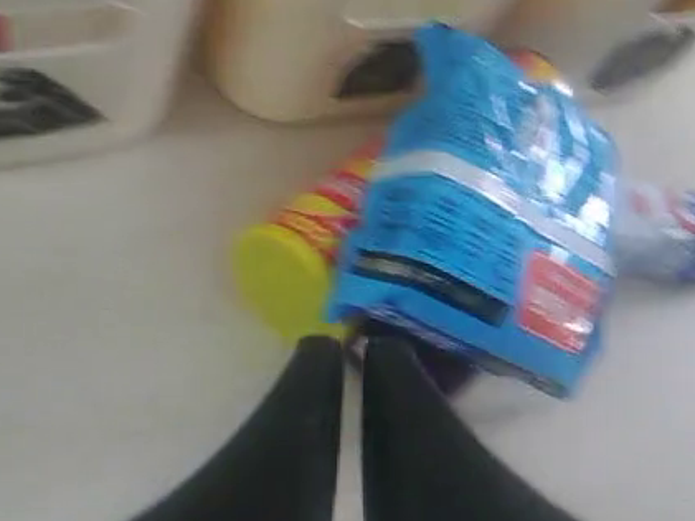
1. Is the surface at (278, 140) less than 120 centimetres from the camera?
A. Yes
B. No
A
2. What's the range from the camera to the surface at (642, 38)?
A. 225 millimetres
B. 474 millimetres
B
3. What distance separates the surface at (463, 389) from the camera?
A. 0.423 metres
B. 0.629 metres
A
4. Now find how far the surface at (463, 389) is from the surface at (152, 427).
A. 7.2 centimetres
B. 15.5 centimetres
B
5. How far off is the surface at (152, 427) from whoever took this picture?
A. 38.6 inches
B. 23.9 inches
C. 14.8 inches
C
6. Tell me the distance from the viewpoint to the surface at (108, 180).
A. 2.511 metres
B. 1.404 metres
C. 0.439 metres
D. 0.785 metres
C
